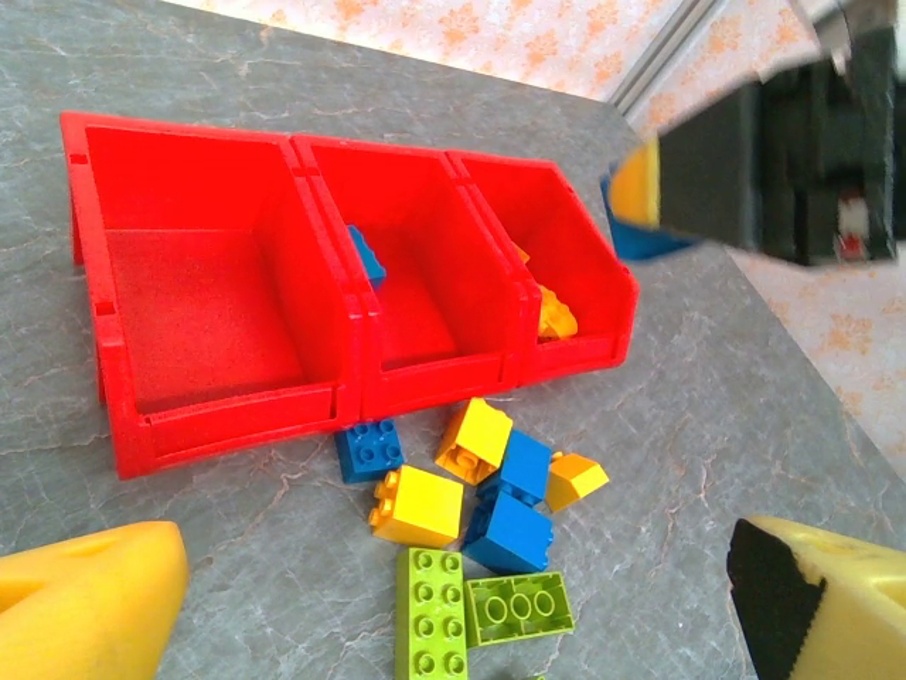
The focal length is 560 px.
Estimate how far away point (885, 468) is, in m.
0.61
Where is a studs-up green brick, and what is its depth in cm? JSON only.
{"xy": [429, 574], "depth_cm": 29.3}
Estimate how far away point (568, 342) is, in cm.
41.0
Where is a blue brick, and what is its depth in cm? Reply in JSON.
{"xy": [370, 449], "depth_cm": 31.6}
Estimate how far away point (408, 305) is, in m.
0.42
